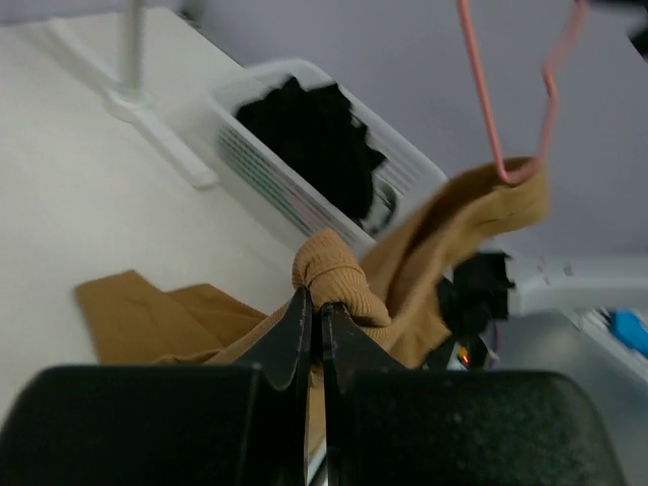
Query: How far does the camera sit from the spot at (428, 91)? Measure in cm.
Result: 72.5 centimeters
Query: Which is nearer in depth, the spot at (69, 339) or the spot at (461, 296)?
Result: the spot at (69, 339)
Query: the depth at the spot at (589, 222)? Measure in cm.
Result: 70.6 centimeters
Query: distance from the spot at (459, 114) to the spot at (589, 222)? Measure in cm.
Result: 30.5 centimeters
Query: Report the depth value at the spot at (127, 326). Measure in cm.
Result: 39.9 centimeters
